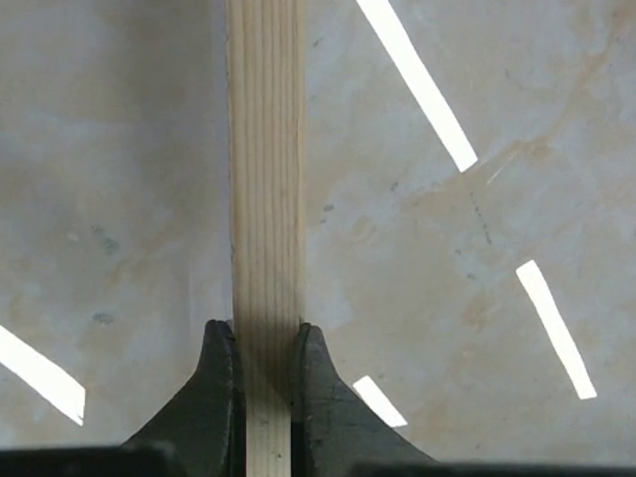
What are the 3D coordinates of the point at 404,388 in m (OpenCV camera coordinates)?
(0.032, 0.056, 0.225)

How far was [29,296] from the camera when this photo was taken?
0.172 metres

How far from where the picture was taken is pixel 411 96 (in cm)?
18.4

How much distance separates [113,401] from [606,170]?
0.184 meters

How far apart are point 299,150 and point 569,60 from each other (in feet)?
0.378

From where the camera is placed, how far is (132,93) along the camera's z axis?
160mm

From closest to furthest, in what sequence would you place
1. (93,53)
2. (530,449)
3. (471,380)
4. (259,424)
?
1. (259,424)
2. (93,53)
3. (471,380)
4. (530,449)

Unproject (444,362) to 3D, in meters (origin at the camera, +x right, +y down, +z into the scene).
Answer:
(0.047, 0.046, 0.226)

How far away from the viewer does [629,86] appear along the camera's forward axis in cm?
20.5

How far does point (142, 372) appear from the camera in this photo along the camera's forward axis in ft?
0.628

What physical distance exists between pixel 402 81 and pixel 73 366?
0.134 meters

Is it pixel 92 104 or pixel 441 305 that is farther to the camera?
pixel 441 305

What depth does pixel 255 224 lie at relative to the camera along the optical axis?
0.410ft

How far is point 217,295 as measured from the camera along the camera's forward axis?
0.621 feet

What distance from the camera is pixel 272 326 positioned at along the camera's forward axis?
12.8cm

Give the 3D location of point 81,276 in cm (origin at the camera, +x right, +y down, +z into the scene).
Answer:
(-7.0, 1.1, 17.4)

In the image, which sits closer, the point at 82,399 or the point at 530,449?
the point at 82,399

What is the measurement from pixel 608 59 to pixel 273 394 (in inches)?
6.01

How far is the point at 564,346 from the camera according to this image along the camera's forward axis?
24.0 cm

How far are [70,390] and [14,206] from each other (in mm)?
63

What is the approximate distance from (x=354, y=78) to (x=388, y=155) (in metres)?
0.026

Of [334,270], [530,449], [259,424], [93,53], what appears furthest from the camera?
[530,449]
